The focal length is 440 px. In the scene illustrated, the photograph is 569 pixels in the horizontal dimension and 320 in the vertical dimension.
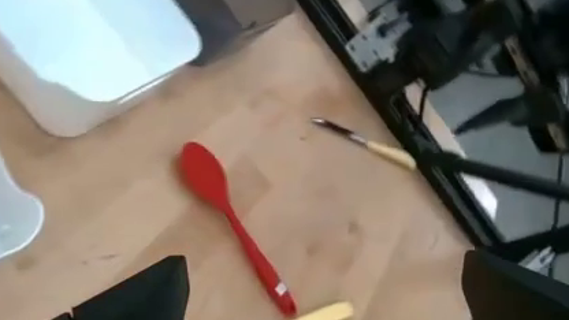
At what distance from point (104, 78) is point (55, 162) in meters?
0.10

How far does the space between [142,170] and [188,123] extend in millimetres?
78

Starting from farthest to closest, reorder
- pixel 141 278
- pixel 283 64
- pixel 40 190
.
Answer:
pixel 283 64 → pixel 40 190 → pixel 141 278

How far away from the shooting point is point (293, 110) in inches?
22.62

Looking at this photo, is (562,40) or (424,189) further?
(424,189)

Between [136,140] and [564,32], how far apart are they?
0.36 metres

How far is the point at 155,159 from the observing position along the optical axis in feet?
1.36

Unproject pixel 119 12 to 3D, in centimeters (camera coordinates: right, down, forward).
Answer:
(-15.5, -13.8, 42.4)

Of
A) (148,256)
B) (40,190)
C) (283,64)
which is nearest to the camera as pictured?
(40,190)

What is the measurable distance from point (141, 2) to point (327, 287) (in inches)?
13.61

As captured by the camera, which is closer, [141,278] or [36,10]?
[141,278]

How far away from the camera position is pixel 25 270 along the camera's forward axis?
1.008 ft

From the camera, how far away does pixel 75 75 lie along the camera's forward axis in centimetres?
39.5

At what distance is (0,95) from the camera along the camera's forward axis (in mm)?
348

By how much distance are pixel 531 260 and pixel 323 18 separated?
49.8cm

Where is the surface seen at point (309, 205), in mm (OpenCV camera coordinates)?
(30, 55, 524)

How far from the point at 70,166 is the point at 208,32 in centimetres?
18.8

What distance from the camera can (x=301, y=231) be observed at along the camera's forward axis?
498 millimetres

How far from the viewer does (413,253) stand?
24.42 inches

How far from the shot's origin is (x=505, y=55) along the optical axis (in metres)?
0.38

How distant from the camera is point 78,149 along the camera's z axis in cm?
37.1

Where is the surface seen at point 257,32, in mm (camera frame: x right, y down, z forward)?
(-30, -141, 502)
